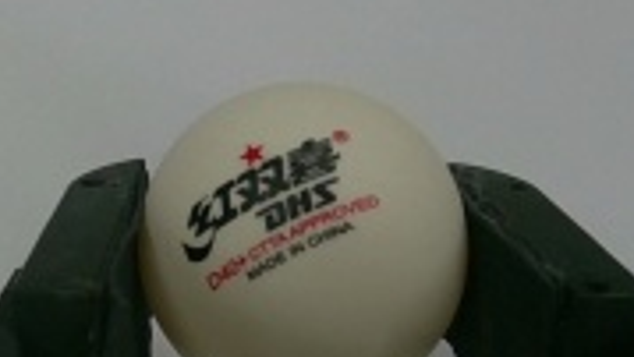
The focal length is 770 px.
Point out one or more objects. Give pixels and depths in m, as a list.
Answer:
- ping-pong ball [299,245]: 0.069 m

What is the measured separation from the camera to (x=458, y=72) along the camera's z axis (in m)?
0.201

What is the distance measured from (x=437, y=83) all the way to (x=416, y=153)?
0.404 feet

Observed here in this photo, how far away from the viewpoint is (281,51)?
7.58 inches

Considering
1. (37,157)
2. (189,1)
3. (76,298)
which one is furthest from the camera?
(189,1)

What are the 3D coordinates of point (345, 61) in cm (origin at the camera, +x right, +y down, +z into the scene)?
(0.7, -2.9, 19.5)

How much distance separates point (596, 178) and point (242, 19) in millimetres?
95

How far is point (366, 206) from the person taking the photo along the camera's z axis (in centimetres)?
7.2

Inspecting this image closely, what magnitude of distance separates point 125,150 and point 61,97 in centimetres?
2.1

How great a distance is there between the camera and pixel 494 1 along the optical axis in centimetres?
21.7

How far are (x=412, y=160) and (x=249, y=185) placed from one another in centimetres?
1.7

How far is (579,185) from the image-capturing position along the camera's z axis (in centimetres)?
18.9

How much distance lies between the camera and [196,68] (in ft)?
0.604

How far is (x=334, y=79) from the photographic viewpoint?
19.1cm

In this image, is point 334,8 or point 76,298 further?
point 334,8

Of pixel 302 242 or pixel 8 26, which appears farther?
pixel 8 26

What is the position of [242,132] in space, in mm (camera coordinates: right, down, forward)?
(-7, -4, 74)

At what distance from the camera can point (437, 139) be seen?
188mm
